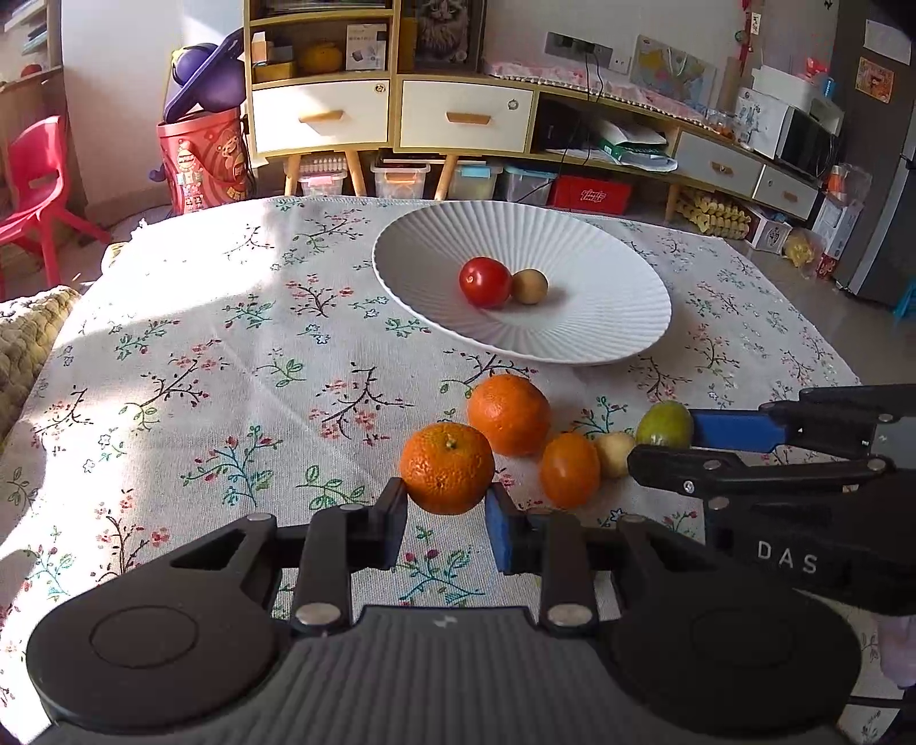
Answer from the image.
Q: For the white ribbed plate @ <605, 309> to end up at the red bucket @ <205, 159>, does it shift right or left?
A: left
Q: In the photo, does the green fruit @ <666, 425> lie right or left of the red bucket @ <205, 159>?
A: right
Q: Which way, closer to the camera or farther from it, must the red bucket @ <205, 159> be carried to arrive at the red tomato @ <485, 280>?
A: closer
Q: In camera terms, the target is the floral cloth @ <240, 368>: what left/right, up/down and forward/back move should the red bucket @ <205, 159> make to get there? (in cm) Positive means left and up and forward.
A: -52.6, -61.8, -65.5
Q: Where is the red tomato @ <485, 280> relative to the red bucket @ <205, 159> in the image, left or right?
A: right
